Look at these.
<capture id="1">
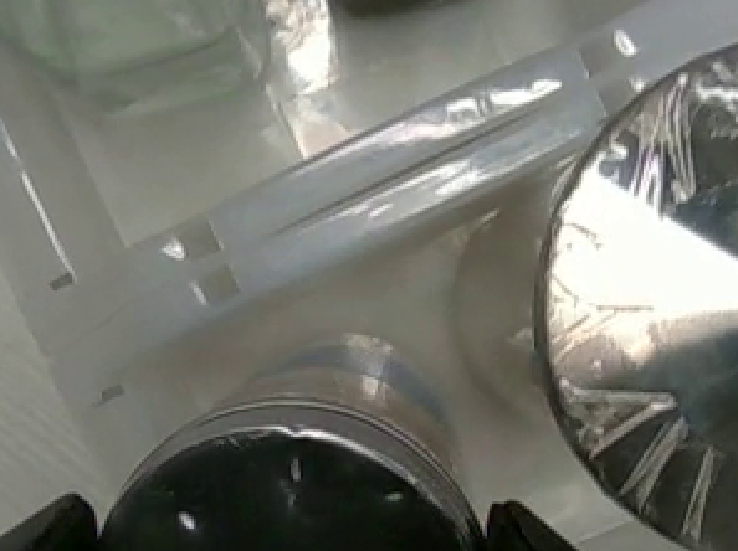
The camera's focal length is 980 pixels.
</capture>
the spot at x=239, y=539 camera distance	4.9 inches
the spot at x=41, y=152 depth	10.0 inches
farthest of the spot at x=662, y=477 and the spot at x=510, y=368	the spot at x=510, y=368
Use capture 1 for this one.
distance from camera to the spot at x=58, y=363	9.6 inches
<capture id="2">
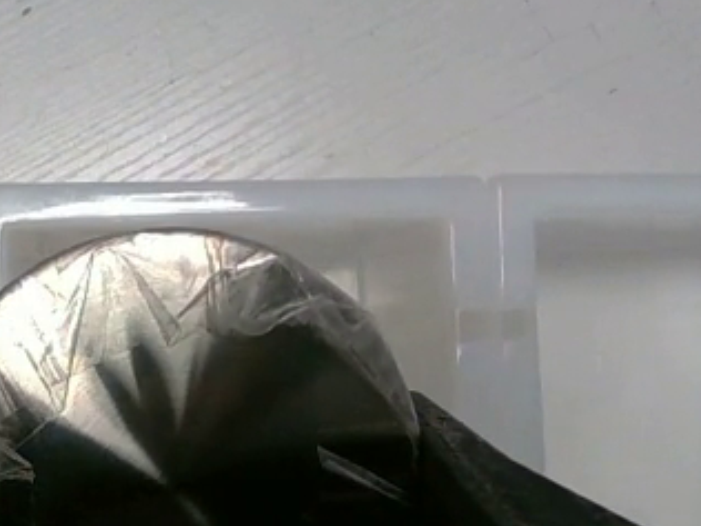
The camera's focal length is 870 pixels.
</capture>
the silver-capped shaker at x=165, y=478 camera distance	3.8 inches
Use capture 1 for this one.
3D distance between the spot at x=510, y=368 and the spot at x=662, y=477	6.1 inches
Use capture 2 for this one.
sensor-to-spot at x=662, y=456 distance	11.8 inches
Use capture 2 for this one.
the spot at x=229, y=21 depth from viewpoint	11.1 inches
